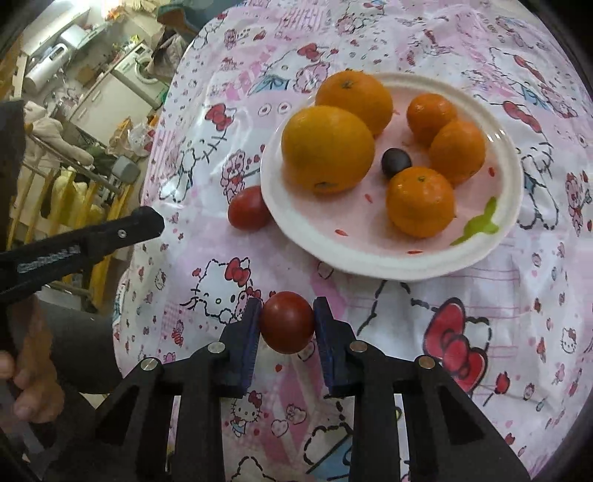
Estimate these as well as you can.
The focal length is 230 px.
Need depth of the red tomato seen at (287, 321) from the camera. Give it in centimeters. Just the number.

10.5

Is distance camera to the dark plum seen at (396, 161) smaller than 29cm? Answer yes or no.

Yes

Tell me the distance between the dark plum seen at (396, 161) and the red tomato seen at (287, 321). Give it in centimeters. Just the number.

12.2

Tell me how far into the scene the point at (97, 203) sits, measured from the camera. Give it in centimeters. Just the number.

136.4

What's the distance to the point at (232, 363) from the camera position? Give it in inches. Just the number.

2.8

